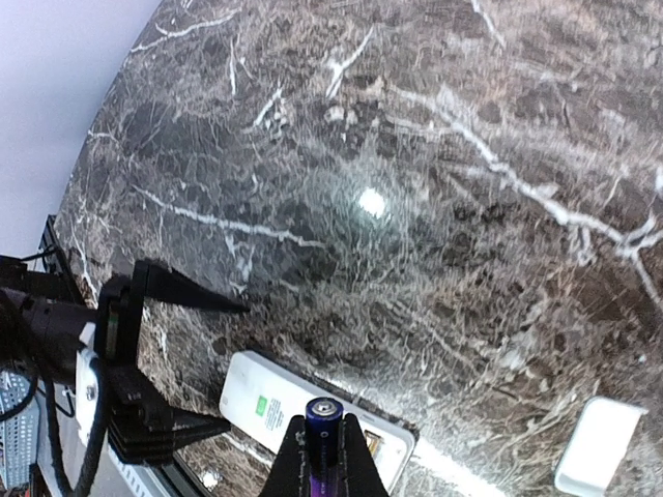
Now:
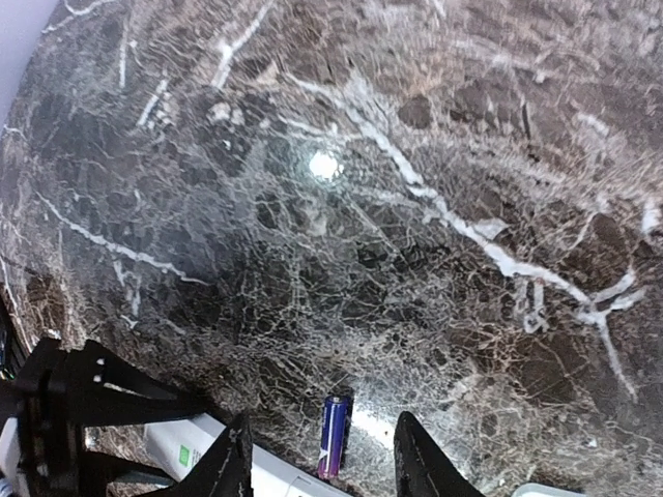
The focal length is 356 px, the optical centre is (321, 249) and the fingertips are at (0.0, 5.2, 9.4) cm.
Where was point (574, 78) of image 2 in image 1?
[598, 86]
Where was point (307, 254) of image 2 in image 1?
[413, 215]
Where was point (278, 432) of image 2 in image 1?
[382, 369]
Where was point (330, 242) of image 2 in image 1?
[432, 205]
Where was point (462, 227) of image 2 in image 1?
[528, 190]
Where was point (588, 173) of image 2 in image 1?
[613, 151]
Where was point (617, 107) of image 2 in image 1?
[630, 104]
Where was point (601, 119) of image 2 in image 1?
[619, 113]
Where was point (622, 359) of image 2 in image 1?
[655, 285]
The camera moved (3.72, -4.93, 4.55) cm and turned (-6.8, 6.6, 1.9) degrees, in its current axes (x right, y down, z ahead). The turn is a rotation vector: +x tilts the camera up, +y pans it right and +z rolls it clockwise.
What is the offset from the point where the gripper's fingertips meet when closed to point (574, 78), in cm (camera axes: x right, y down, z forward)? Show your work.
Match in image 1: (598, 86)
Lens distortion: too large to triangulate
Estimated depth ≈ 11.7 cm
Right of the camera ≈ 11.2 cm
Down from the camera ≈ -7.6 cm
From the fingertips = (right, down, depth) - fingertips = (11.2, -7.6, 11.7) - (0.0, 5.2, 9.4) = (11.2, -12.8, 2.3) cm
Between the fingers? no
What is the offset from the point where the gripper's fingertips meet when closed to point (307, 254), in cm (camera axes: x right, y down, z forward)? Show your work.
Match in image 1: (413, 215)
Lens distortion: small
Corrected for the turn = (413, 215) rotated by (6.8, -6.6, -1.9) degrees = (370, 171)
Shift in y = 171 - 254 = -83 px
Pixels from centre = 171 - 249 = -78 px
Depth = (focal length · move down - pixels from centre · move ahead) / shift = (356 · (-4.93) - (-78) · 4.55) / (-83) = (-1755.08 - (-354.9)) / (-83) = -1400.18 / (-83) = 16.9 cm
Right of the camera = (x - centre x) · depth / focal length = (307 - 321) · 16.9 / 356 = -0.7 cm
Down from the camera = (y - centre y) · depth / focal length = (254 - 249) · 16.9 / 356 = 0.2 cm
From the fingertips = (right, down, depth) - fingertips = (-0.7, 0.2, 16.9) - (0.0, 5.2, 9.4) = (-0.7, -5.0, 7.5) cm
Between the fingers? no
